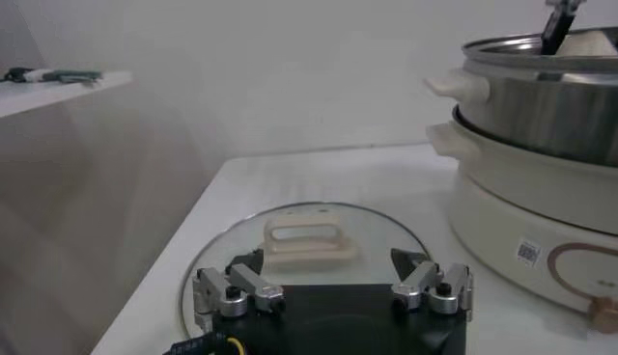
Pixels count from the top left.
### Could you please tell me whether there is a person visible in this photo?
No, there isn't.

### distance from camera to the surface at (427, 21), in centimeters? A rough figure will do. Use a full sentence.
The range from the camera to the surface at (427, 21) is 59 cm.

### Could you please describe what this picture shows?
A gripper with two metal-jointed fingers faces a clear round lid with a beige handle on a white surface, with a cream electric cooker and a stacked metal steamer to the right.

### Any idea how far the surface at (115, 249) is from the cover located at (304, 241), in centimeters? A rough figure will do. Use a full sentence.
The real-world distance between the surface at (115, 249) and the cover located at (304, 241) is approximately 72 cm.

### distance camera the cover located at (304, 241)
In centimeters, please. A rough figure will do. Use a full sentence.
The depth at the cover located at (304, 241) is 35 cm.

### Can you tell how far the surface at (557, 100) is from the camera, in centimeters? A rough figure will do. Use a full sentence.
The range from the camera to the surface at (557, 100) is 23 cm.

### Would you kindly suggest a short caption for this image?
Gripper before a glass lid and cooker

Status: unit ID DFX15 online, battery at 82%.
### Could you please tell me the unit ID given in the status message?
The unit ID is DFX15.

